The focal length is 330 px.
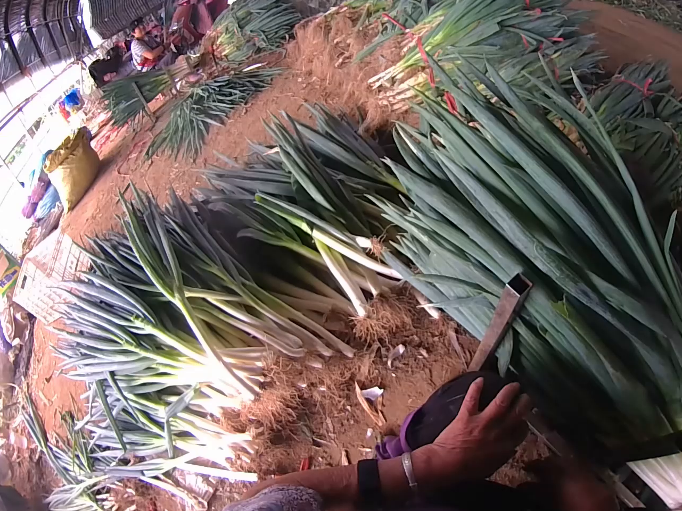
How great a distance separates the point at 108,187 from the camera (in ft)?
7.17

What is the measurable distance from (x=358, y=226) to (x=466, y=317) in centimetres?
44.7

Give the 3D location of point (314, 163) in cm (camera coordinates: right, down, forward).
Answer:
(-8.8, -29.0, 100.7)

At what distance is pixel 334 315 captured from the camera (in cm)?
83.9

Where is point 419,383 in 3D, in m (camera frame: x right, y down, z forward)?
(0.193, 0.331, 0.778)

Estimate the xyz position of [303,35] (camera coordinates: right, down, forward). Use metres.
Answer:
(-0.328, -1.653, 2.078)

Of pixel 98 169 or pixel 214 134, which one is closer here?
pixel 214 134

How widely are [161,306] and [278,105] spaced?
5.116ft

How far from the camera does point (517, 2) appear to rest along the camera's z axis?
855 millimetres

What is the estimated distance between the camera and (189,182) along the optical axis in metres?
1.68

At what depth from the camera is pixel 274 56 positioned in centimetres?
257.0

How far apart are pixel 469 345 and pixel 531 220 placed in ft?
1.73

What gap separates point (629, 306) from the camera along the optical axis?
0.24m

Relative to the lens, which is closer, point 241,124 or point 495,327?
point 495,327

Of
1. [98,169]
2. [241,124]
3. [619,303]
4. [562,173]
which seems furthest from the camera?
[98,169]

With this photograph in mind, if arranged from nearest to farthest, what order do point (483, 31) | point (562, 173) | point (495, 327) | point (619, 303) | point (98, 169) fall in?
point (619, 303) < point (562, 173) < point (495, 327) < point (483, 31) < point (98, 169)

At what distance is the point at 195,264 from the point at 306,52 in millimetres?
1971

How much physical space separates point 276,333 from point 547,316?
1.921 feet

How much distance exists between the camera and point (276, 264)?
102.3 cm

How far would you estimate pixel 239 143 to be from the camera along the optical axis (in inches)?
69.07

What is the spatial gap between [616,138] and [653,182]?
18.9cm

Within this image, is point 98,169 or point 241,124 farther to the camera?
point 98,169

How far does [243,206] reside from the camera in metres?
1.02
